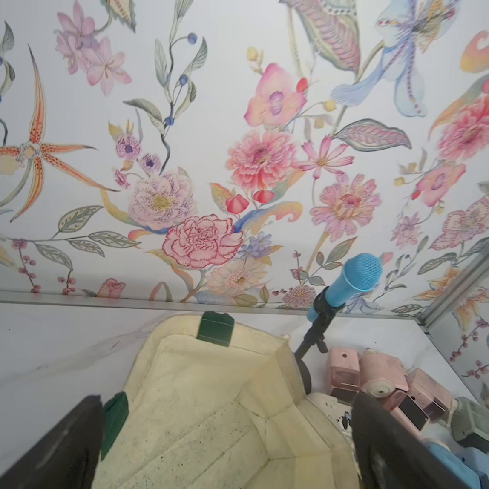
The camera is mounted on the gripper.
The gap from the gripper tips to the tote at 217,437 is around 42.5 centimeters.
